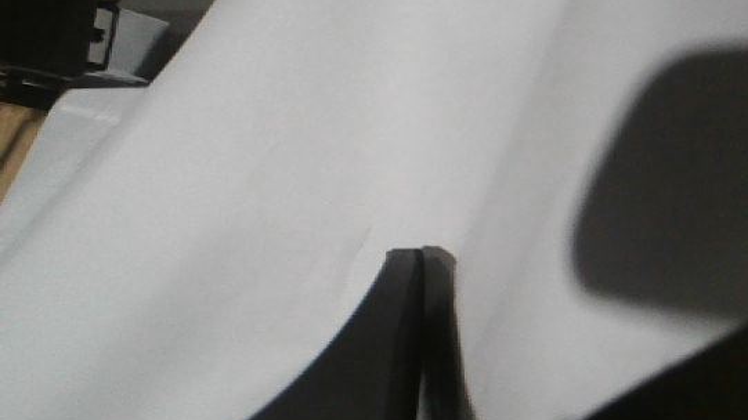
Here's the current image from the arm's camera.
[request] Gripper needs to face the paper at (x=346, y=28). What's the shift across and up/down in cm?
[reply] 2 to the left, 4 up
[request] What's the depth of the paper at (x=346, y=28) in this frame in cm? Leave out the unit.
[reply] 17
